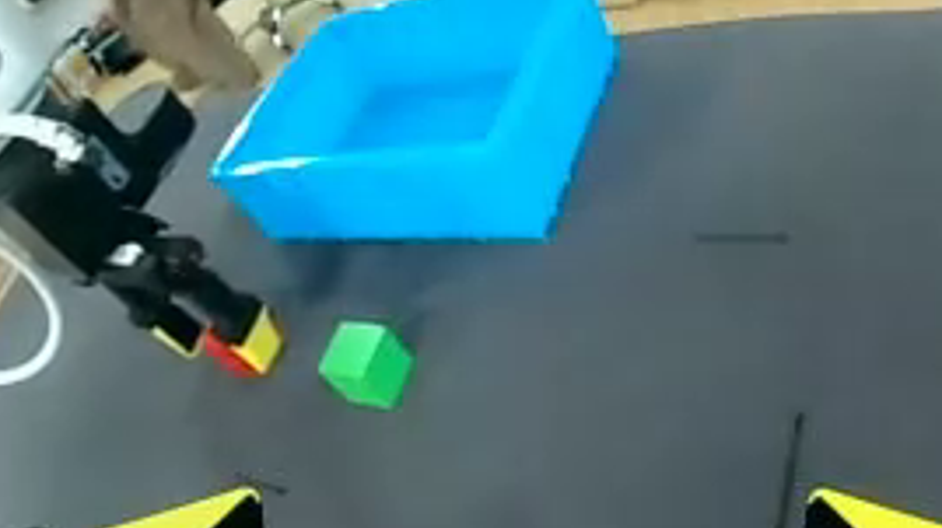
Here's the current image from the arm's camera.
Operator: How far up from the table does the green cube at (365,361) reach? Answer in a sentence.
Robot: It's 2.8 cm tall.
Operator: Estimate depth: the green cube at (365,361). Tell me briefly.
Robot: About 34.5 cm.
